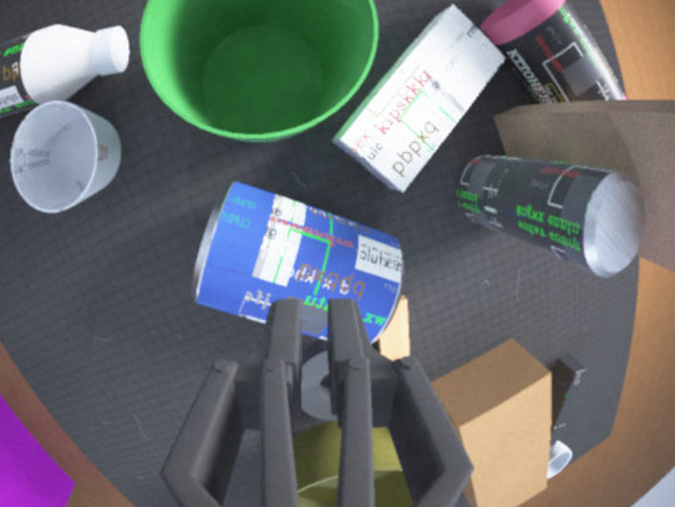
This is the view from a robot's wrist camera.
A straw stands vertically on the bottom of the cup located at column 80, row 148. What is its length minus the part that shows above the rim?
4.4 centimetres
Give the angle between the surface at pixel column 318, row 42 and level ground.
86 deg
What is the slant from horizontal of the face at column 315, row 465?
88 deg
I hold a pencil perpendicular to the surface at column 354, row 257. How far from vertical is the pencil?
38 deg
